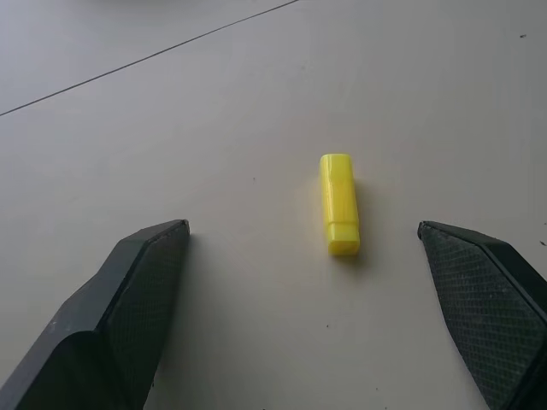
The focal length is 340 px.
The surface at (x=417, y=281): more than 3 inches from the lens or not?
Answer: Yes.
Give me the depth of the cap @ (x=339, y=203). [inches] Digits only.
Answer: 3.8
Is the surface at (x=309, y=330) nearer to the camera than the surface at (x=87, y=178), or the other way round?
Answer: surface at (x=309, y=330)
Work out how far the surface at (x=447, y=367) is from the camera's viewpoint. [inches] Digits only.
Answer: 3.3
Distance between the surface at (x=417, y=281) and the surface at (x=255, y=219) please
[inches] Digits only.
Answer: 2.0
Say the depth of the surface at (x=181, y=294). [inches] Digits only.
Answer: 3.7
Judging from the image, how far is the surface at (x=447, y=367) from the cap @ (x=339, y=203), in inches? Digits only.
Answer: 2.0
